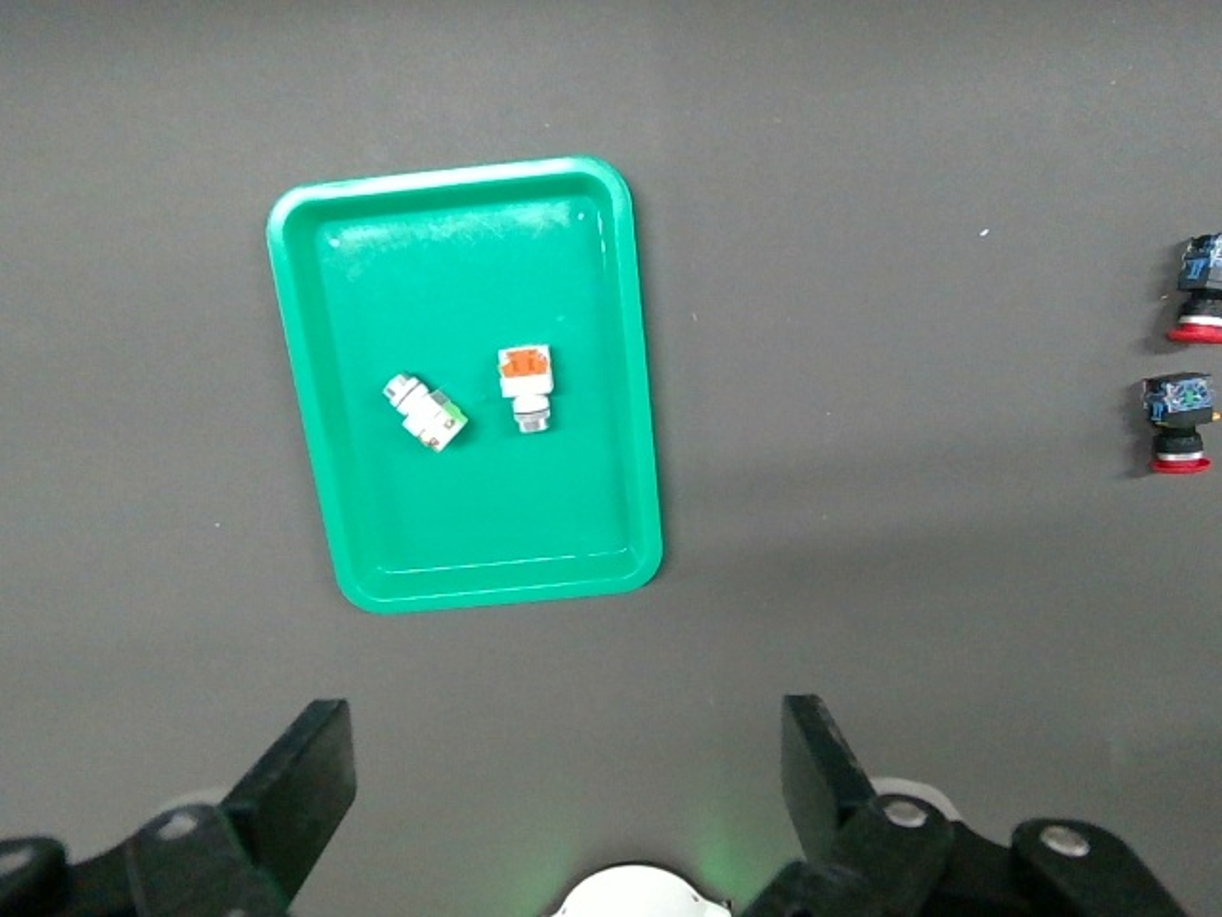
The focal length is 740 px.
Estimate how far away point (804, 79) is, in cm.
52.9
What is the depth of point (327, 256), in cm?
55.8
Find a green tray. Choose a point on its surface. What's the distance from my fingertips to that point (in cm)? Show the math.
Where the fingertips would meet: at (570, 746), depth ≈ 16.4 cm
Green tray: at (413, 276), depth ≈ 56.2 cm
Forward = object depth - fingertip depth = 56.2 - 16.4 = 39.8 cm
Right of the fingertips ≈ -14.4 cm
Down from the fingertips ≈ -20.7 cm
Straight-line distance = √(forward² + right² + down²) = √(39.8² + (-14.4)² + (-20.7)²) = 47.1 cm
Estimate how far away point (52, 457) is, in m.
0.596
